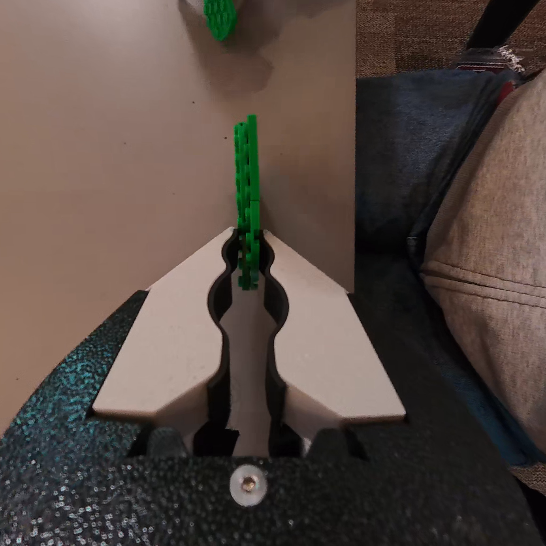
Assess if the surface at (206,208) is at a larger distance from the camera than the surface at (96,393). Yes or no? Yes.
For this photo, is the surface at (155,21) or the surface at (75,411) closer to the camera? The surface at (75,411).
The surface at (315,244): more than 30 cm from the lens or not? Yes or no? No.
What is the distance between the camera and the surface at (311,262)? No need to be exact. 18 cm.
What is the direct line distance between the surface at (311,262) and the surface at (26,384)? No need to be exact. 16 cm.
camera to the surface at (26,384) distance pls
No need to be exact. 16 cm.
